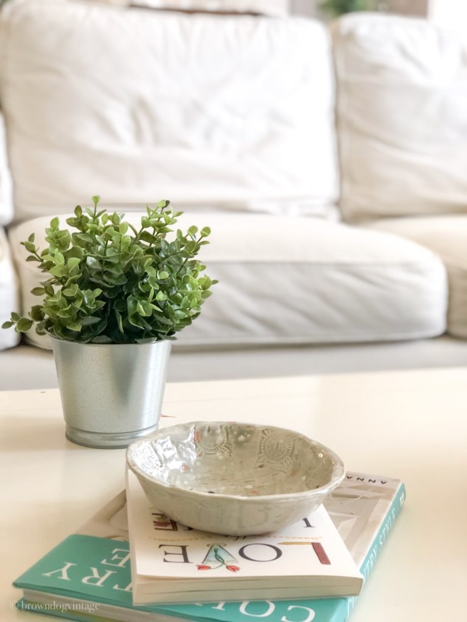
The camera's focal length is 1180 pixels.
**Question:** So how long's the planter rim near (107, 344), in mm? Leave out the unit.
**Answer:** 114

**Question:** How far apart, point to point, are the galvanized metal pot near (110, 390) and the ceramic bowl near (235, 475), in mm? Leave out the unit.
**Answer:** 170

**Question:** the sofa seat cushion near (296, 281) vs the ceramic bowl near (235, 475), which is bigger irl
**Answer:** sofa seat cushion

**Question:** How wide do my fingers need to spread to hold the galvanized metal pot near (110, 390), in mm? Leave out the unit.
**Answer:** 106

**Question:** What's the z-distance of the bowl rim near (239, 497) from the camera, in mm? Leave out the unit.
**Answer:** 873

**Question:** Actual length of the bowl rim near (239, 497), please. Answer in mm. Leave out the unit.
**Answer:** 167

